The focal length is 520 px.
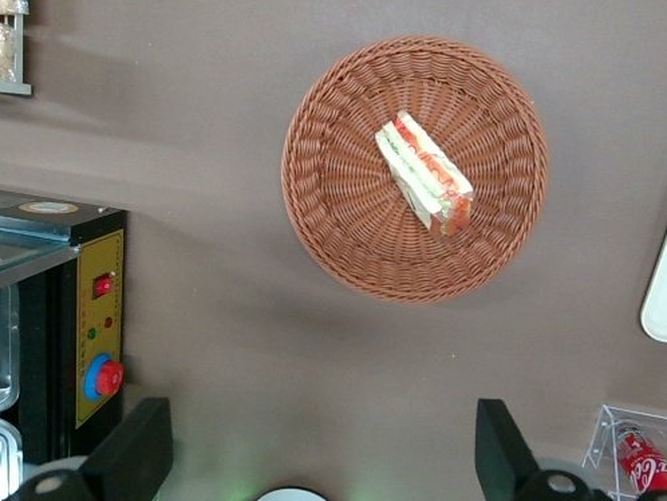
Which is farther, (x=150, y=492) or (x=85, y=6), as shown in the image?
(x=85, y=6)

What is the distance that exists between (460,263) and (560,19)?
0.974 feet

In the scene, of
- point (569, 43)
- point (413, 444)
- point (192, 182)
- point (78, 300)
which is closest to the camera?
point (569, 43)

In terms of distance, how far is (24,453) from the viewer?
638 mm

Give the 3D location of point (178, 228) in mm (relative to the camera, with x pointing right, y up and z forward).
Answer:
(-198, 29, 681)

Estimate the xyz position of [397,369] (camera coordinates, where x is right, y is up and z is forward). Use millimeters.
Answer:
(85, -156, 685)

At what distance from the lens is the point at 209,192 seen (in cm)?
66.4

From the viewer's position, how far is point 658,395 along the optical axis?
0.64m

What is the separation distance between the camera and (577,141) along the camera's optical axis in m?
0.59

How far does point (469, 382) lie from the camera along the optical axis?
2.214 ft

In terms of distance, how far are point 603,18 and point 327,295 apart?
0.46m

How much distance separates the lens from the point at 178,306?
27.84 inches

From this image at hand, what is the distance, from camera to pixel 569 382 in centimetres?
65.6

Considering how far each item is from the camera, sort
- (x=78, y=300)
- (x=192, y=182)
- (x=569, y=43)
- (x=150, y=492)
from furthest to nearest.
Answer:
(x=192, y=182)
(x=78, y=300)
(x=569, y=43)
(x=150, y=492)

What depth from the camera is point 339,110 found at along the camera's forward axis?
59.7cm

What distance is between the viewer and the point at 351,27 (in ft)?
1.94

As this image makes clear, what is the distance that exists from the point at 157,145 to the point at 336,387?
0.39 m

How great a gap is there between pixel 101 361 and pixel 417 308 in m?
0.40

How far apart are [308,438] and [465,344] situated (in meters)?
0.26

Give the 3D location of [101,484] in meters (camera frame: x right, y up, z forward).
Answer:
(-0.050, -0.051, 0.117)

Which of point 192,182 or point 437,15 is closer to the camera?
point 437,15

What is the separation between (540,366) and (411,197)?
296 mm
